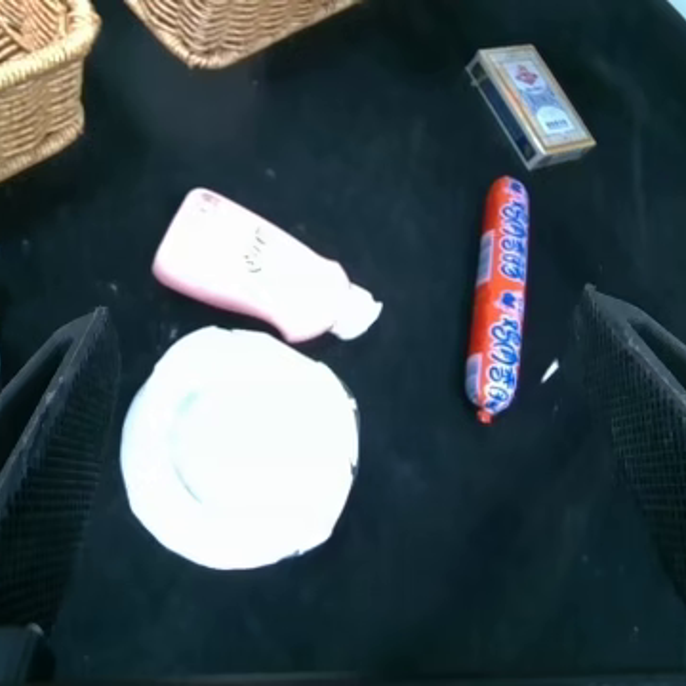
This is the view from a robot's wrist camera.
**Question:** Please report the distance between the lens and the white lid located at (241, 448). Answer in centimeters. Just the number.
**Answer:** 25.6

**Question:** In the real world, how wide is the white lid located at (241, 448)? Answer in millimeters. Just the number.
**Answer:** 99

